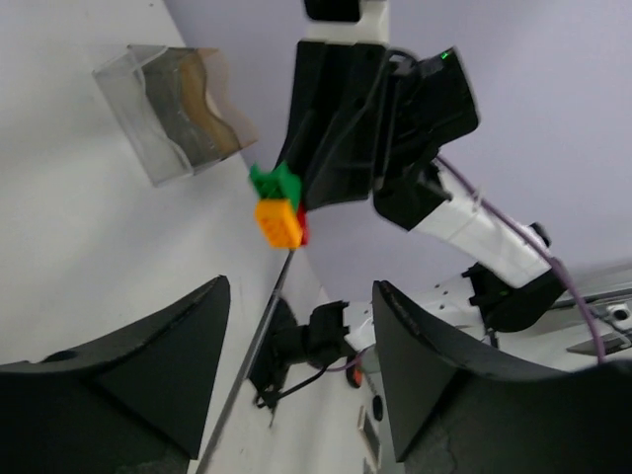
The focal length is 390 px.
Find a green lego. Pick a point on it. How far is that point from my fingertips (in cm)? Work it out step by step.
Where the fingertips would meet: pixel (299, 285), depth ≈ 14.9 cm
Green lego: pixel (275, 185), depth ≈ 18.4 cm
Ahead = object depth - fingertip depth = 18.4 - 14.9 = 3.5 cm
Right of the fingertips ≈ -1.3 cm
Down from the fingertips ≈ -4.3 cm
Straight-line distance = sqrt(ahead^2 + right^2 + down^2) = sqrt(3.5^2 + (-1.3)^2 + (-4.3)^2) = 5.7 cm
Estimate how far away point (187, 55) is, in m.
0.542
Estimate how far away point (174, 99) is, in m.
0.524
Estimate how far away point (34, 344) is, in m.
0.313
